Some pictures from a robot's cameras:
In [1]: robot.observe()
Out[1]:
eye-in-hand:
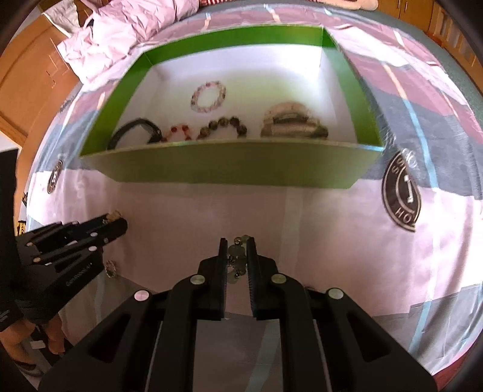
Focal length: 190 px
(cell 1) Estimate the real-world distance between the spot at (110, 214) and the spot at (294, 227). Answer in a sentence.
The vector from the spot at (110, 214) to the spot at (294, 227) has a length of 19.4 centimetres.
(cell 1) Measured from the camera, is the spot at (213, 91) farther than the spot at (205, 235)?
Yes.
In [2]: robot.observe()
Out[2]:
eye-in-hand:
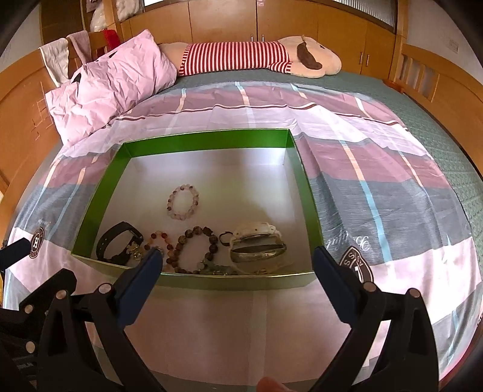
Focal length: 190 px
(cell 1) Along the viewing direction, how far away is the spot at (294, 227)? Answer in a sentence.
In camera coordinates, the spot at (294, 227) has a depth of 15.3 centimetres.
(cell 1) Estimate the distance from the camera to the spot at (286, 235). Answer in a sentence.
The camera is separated from the spot at (286, 235) by 15.3 centimetres.
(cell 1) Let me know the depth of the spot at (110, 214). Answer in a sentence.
Along the camera's viewing axis, the spot at (110, 214) is 17.4 centimetres out.
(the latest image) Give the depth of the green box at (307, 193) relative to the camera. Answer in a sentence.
The image puts the green box at (307, 193) at a depth of 18.9 centimetres.
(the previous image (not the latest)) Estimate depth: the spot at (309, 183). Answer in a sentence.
Along the camera's viewing axis, the spot at (309, 183) is 15.3 centimetres out.
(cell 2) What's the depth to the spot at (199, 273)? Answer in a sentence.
The camera sees the spot at (199, 273) at a depth of 20.5 centimetres.
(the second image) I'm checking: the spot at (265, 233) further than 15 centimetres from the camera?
Yes.
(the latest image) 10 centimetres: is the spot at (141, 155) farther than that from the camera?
Yes.
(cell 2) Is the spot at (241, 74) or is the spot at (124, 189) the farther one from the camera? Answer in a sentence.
Of the spot at (241, 74) and the spot at (124, 189), the camera is farther from the spot at (241, 74).
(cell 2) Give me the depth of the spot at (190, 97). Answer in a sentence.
The distance from the camera to the spot at (190, 97) is 53.4 centimetres.
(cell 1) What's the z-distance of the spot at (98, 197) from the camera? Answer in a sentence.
The spot at (98, 197) has a depth from the camera of 21.0 centimetres.
